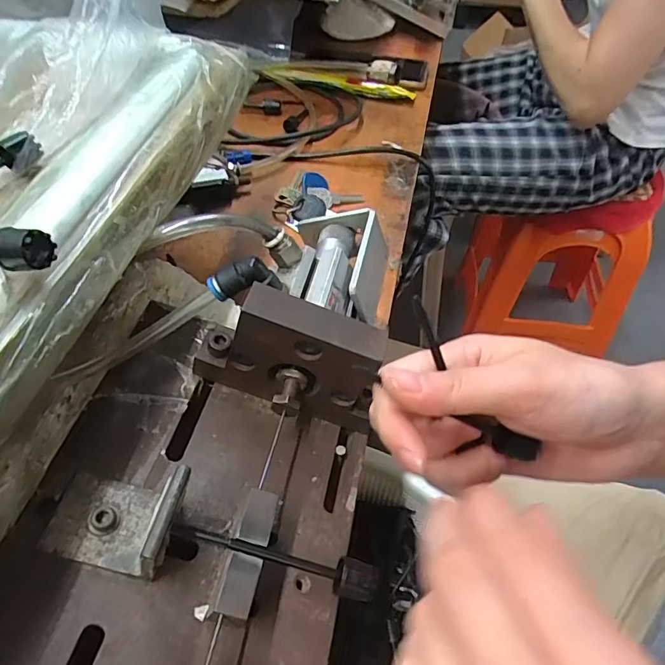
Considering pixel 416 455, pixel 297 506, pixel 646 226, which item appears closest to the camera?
pixel 416 455

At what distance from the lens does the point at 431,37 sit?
74.0 centimetres

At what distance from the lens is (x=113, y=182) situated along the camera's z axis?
0.224m

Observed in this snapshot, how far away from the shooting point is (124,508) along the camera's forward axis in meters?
0.218

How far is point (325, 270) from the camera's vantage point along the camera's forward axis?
26.2 cm

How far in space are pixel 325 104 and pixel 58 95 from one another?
41.0 cm

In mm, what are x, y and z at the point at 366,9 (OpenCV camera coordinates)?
(51, -488, 734)

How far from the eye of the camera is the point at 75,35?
0.243 metres

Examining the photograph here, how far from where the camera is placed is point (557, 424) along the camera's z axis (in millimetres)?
189

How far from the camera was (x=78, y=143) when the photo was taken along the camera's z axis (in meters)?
0.235

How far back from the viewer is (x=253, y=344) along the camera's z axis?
0.238 meters

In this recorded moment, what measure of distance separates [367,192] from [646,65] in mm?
465

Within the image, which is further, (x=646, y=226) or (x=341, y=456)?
(x=646, y=226)

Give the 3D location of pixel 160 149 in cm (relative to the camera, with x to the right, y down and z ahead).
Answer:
(-8.9, -9.4, 25.0)

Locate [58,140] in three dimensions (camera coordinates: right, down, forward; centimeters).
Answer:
(-13.7, -9.6, 24.3)

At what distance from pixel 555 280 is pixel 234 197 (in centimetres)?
122.6

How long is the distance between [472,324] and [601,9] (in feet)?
2.305

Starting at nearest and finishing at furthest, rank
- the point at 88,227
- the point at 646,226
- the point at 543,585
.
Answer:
the point at 543,585, the point at 88,227, the point at 646,226

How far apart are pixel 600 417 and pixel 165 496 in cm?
16.9

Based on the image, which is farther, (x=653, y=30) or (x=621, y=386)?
(x=653, y=30)

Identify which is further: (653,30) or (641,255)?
(641,255)

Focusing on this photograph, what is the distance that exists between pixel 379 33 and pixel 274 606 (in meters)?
0.798

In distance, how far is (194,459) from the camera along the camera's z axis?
9.66 inches
